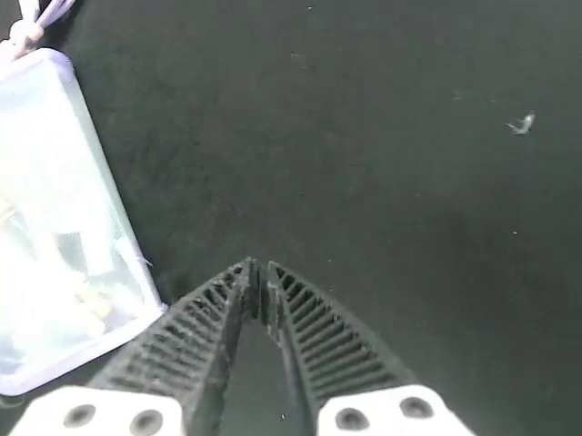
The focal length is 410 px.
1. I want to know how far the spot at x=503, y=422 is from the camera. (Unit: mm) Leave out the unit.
298
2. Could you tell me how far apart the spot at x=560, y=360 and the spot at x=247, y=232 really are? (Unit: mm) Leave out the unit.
253
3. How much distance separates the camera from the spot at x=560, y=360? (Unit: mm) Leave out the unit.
307
